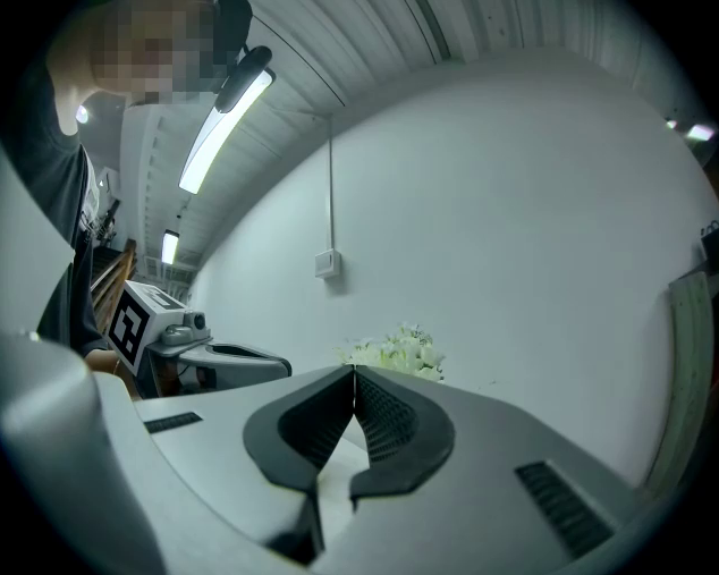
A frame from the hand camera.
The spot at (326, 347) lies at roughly 574 mm from the camera.
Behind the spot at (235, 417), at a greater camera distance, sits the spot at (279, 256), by 812 mm.
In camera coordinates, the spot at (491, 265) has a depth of 350 mm.
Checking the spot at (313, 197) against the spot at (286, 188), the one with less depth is the spot at (313, 197).
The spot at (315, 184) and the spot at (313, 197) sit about 97 mm from each other.
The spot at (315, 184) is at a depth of 819 mm.
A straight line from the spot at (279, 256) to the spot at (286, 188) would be 530 mm long.
